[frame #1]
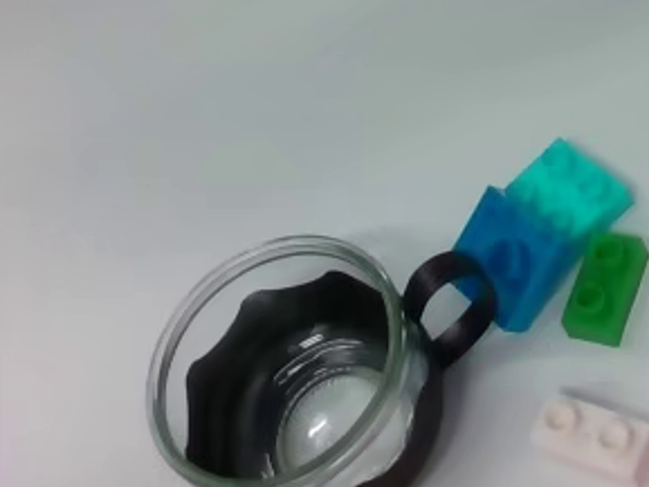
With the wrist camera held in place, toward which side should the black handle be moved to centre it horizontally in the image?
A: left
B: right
A
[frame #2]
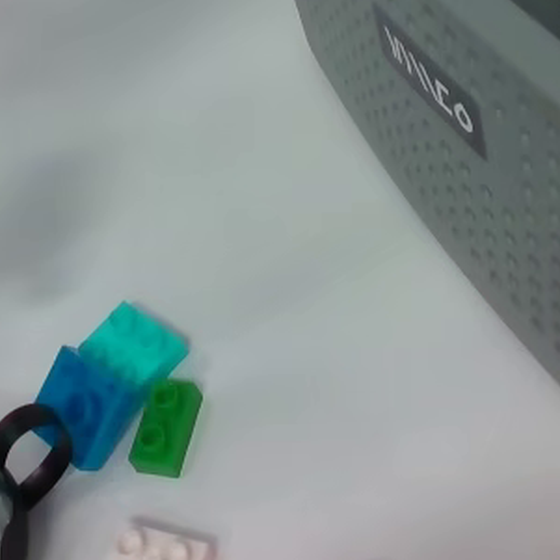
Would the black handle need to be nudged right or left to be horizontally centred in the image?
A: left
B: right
B
